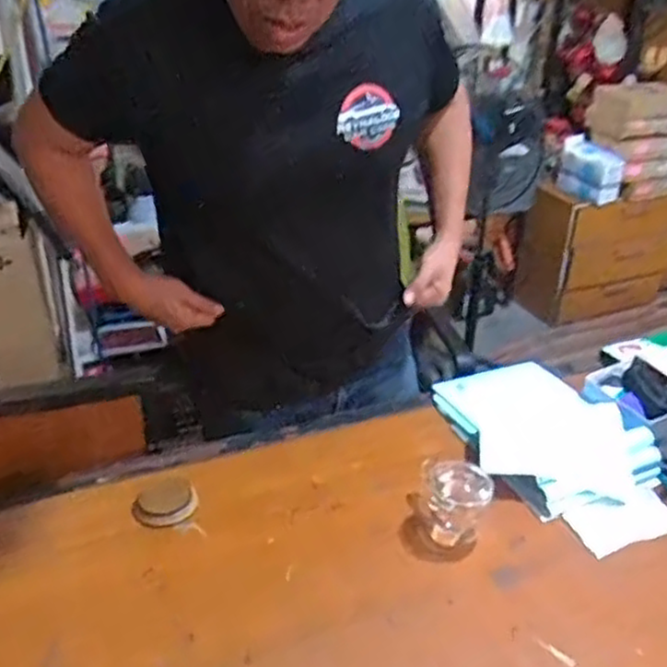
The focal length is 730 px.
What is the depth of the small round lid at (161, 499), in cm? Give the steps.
Endpoints: (131, 504), (198, 504)
Actual size ~ 8.8 cm
Size in pixels = 198 - 131 = 67 px
Depth = focal length * actual size / size in pixels = 730 * 8.8 / 67 = 95.9 cm
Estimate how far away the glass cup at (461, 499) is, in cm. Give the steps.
Endpoints: (453, 459), (453, 548)
Actual size ~ 11.3 cm
Size in pixels = 548 - 459 = 89 px
Depth = focal length * actual size / size in pixels = 730 * 11.3 / 89 = 92.7 cm
